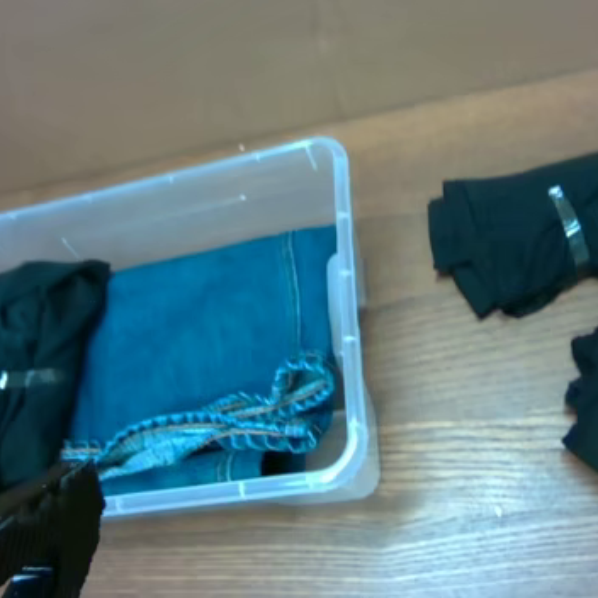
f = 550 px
fingertips to the jeans near (x=208, y=376) along approach axis	31.1 centimeters
L/R of the jeans near (x=208, y=376) w.r.t. gripper	left
